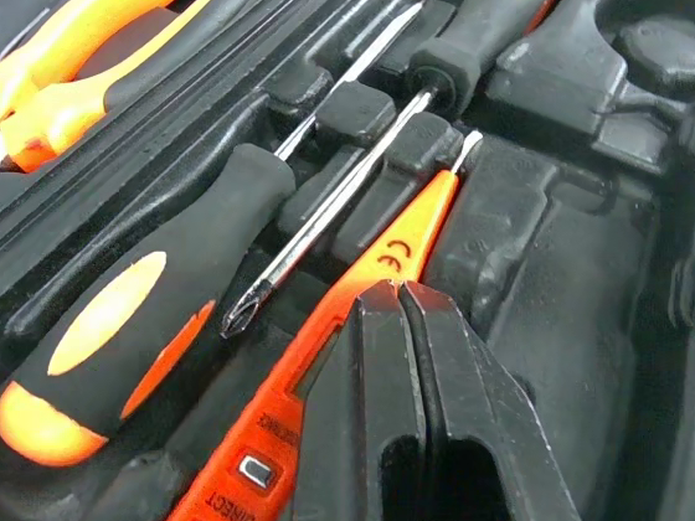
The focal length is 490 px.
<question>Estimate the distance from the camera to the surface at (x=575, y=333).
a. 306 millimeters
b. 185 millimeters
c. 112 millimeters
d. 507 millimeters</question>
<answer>c</answer>
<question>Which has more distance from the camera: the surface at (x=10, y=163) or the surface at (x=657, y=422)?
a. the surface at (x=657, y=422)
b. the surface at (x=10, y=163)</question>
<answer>b</answer>
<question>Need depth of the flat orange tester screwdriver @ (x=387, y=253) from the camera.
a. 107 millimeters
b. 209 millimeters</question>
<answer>a</answer>
